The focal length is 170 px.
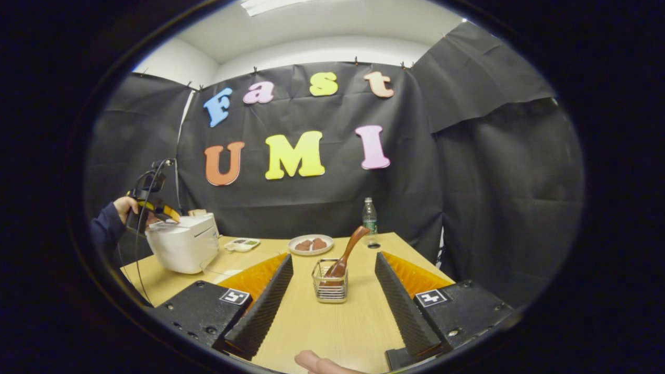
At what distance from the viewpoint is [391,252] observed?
1.905 feet

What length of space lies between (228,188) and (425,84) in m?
1.571

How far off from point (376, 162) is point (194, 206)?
1.233 metres

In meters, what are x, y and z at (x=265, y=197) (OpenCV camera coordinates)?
(-0.410, 0.074, 0.954)

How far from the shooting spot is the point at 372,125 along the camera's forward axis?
0.952m

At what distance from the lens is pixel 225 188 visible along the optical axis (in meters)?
0.913

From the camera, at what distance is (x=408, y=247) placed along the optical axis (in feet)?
1.967

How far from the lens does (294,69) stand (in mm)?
969

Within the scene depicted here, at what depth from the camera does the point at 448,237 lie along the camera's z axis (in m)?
0.837

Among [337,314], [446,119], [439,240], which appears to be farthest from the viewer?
[439,240]

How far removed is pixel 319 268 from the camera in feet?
1.262

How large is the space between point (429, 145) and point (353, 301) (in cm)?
104.3

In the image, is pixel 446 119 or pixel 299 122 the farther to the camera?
pixel 299 122

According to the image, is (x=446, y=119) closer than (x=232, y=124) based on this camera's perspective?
Yes

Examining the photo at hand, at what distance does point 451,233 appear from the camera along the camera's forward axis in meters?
0.812

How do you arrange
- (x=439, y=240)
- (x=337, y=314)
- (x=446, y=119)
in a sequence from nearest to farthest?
(x=337, y=314) → (x=446, y=119) → (x=439, y=240)

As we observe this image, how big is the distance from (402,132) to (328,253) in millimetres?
896

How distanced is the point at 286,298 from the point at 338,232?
2.118ft

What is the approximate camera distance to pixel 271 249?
26.66 inches

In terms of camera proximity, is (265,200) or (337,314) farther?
(265,200)

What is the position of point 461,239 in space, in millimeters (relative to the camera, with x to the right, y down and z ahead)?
(755, 343, 711)

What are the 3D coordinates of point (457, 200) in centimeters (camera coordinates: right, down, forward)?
(72.8, 8.5, 76.8)

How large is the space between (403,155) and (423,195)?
1.021 ft
